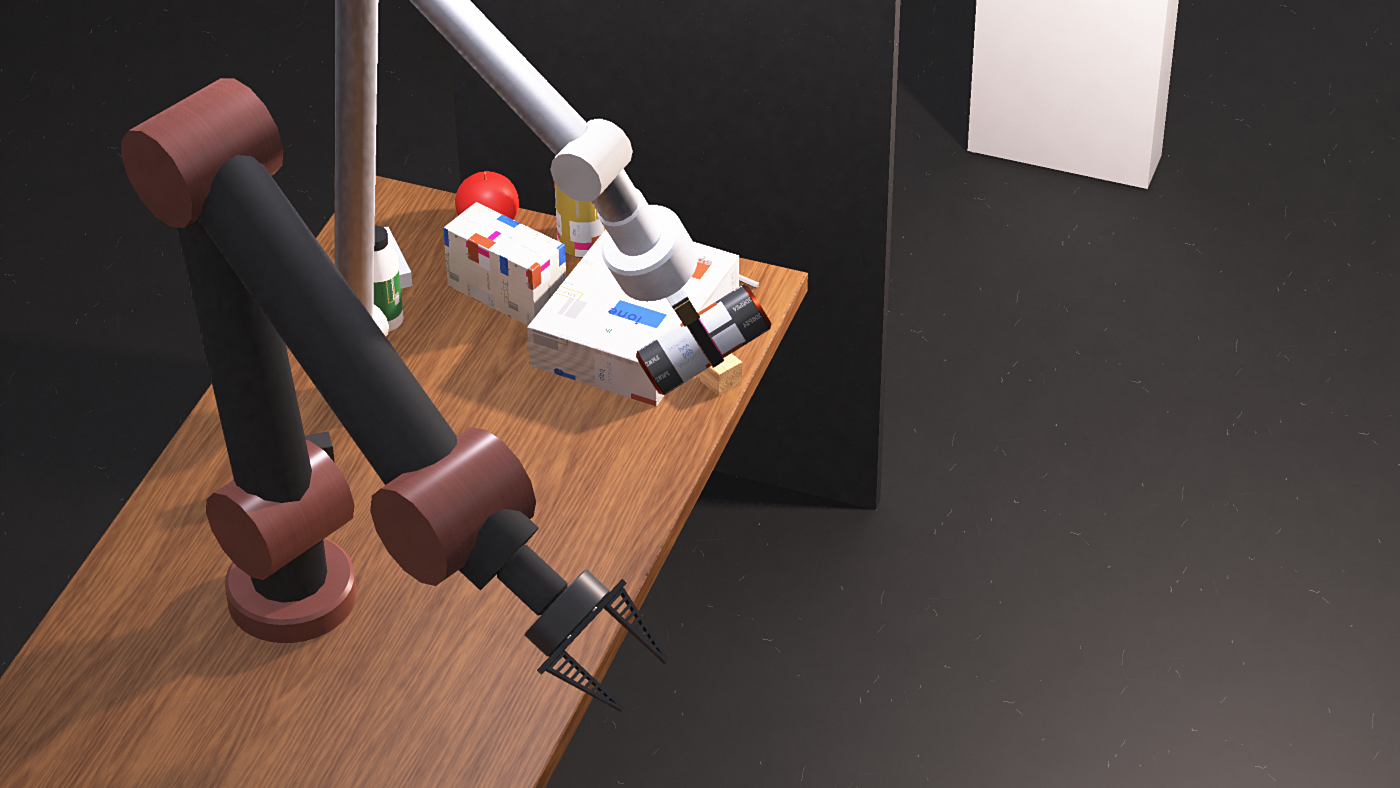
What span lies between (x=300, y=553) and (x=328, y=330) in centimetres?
39.8

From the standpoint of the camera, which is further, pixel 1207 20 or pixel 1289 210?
pixel 1207 20

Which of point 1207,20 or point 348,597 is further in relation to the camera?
point 1207,20

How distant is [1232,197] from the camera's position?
4.827 m

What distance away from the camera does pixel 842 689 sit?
408.3 cm

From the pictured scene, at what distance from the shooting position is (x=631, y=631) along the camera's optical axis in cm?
288.0

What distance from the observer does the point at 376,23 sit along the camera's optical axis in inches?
124.82

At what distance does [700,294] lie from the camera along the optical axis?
358.1 centimetres

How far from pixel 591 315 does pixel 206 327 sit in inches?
24.27

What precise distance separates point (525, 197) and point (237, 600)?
1.061m

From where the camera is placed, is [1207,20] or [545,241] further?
[1207,20]

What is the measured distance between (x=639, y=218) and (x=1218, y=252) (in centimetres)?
189.4

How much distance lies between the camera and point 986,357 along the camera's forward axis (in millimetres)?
4560

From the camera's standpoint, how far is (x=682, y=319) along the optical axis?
3.104 metres

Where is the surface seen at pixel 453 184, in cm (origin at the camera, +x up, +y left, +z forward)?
(32.0, 37.7, 486.8)

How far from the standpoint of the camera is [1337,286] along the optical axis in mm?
4670

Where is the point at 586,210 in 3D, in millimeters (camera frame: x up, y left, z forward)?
(212, 131, 3670)

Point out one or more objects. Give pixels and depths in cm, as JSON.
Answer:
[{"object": "box", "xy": [502, 262], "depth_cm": 359.5}]
